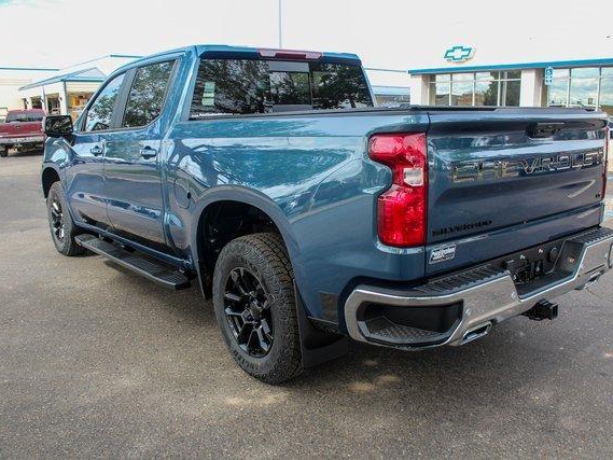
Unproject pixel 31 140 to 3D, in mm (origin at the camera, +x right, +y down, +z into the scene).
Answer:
(-11061, -3602, 24016)

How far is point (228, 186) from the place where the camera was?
3432mm

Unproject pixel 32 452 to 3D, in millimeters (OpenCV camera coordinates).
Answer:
(-1330, 1084, 2899)

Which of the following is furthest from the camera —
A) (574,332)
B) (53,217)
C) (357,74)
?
(53,217)

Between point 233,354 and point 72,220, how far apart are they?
3334 millimetres

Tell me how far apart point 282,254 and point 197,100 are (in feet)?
4.86

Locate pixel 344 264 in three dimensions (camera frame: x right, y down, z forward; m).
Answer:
(0.18, 0.16, 2.80)

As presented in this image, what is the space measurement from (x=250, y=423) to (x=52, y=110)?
46.9m

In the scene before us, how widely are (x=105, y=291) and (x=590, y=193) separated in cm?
410

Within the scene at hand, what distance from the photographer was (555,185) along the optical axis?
3325mm

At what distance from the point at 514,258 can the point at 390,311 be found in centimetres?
86

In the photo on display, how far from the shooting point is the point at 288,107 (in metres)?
4.58

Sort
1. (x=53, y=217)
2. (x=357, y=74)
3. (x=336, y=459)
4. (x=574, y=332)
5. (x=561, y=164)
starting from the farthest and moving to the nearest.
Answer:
1. (x=53, y=217)
2. (x=357, y=74)
3. (x=574, y=332)
4. (x=561, y=164)
5. (x=336, y=459)

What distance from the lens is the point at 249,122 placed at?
133 inches

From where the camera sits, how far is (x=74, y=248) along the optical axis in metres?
6.55

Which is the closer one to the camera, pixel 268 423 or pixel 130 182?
pixel 268 423

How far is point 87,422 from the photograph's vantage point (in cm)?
316

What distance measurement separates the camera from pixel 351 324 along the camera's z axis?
280 cm

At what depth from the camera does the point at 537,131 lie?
311cm

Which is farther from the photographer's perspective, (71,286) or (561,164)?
(71,286)

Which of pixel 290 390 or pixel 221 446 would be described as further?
pixel 290 390

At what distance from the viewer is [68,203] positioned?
241 inches

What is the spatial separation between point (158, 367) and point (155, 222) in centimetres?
112
